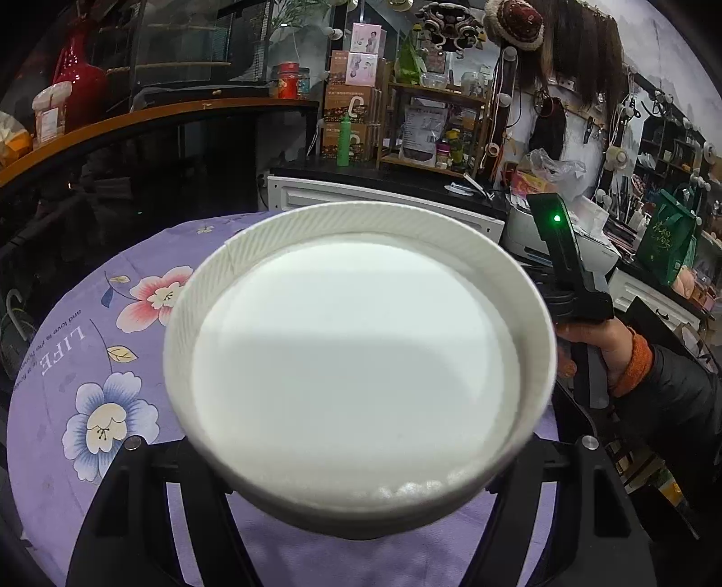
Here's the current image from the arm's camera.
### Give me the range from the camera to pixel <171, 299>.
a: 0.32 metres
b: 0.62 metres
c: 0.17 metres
a

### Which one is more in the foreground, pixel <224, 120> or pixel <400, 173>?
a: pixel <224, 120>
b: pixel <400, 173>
b

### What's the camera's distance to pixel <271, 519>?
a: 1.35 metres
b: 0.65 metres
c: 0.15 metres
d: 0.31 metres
c

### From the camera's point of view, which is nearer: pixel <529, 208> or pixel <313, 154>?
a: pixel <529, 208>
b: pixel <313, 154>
a

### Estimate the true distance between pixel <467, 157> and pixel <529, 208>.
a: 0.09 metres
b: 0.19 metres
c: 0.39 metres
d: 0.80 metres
c

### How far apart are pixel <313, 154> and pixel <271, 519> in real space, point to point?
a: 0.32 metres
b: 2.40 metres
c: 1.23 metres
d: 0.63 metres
c

